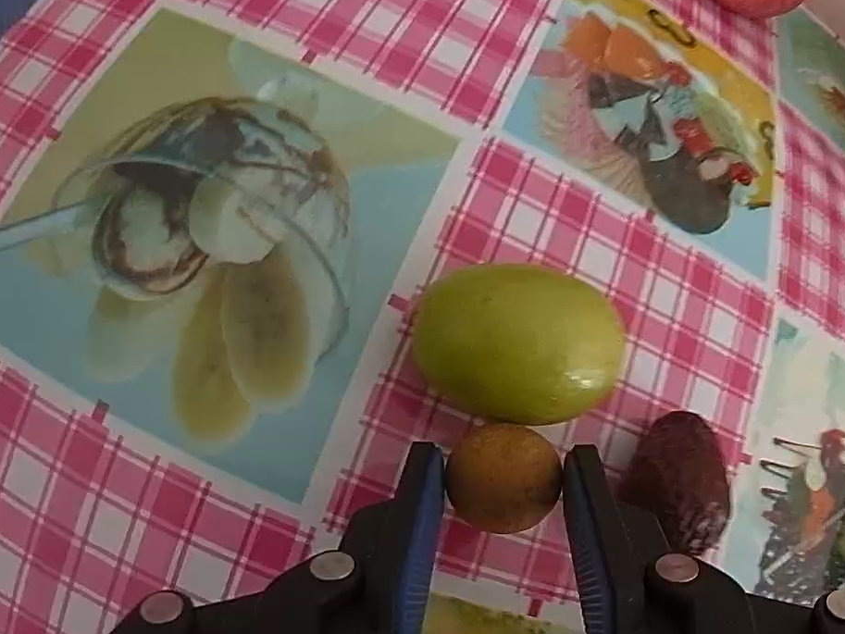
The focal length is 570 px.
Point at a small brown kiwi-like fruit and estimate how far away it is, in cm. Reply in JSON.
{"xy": [504, 474], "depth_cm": 12.0}
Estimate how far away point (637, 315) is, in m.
0.18
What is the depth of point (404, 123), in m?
0.17
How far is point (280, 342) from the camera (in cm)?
13.7
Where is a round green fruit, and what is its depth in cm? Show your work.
Pixel: (525, 344)
Endpoints: (413, 327), (622, 358)
Apparent size = √((622 − 413)² + (358 − 327)²) = 211 px
Physical size ≈ 4.9 cm
Depth = focal length × physical size ÷ apparent size = 570 × 4.9 ÷ 211 = 13.2 cm
